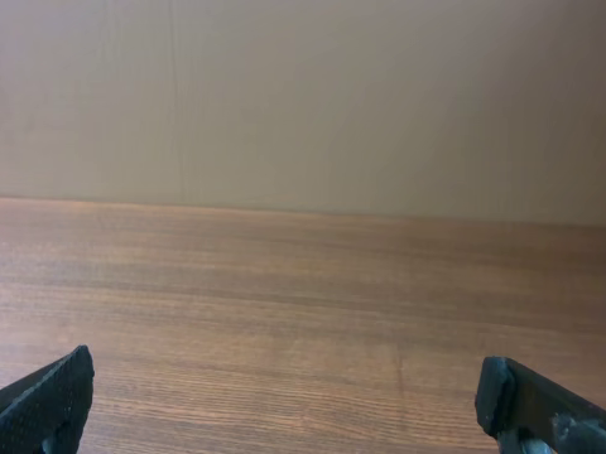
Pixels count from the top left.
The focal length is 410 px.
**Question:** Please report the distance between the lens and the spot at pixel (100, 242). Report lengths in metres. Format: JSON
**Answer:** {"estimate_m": 0.526}

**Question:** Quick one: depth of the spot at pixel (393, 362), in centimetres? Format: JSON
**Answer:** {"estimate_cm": 35.5}

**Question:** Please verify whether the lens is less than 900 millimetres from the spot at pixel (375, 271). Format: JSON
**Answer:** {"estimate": true}

